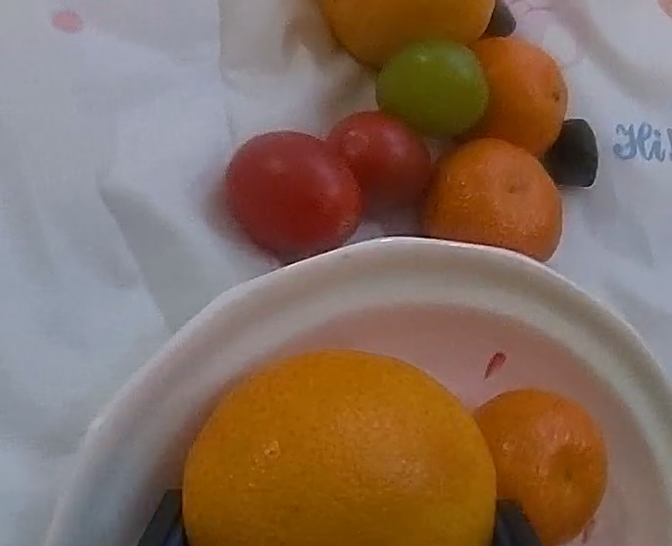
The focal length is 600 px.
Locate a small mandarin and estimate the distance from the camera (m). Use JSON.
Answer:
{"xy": [549, 463], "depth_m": 0.134}

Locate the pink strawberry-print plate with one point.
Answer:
(651,355)

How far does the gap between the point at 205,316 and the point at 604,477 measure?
4.31 inches

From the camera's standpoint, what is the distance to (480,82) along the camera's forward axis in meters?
0.17

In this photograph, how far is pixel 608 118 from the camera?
0.720 ft

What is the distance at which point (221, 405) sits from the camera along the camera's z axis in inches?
4.20

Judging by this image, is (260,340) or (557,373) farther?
(557,373)

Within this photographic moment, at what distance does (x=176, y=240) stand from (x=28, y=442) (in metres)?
0.06

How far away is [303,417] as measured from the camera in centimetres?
9.7

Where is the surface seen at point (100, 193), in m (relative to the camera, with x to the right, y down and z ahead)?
(-0.059, -0.021, 0.144)

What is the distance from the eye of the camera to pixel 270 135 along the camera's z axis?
0.15 m

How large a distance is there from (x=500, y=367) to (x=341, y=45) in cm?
11.5

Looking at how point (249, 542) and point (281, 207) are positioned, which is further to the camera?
point (281, 207)

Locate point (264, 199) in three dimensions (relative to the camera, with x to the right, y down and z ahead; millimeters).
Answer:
(-17, -18, 146)

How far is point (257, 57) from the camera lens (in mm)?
179

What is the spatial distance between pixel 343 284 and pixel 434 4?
3.57 inches

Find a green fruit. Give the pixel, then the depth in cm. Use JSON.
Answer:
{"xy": [431, 86], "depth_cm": 16.4}

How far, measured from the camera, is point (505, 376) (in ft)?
0.54

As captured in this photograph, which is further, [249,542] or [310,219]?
[310,219]

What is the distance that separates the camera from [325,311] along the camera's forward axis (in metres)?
0.14
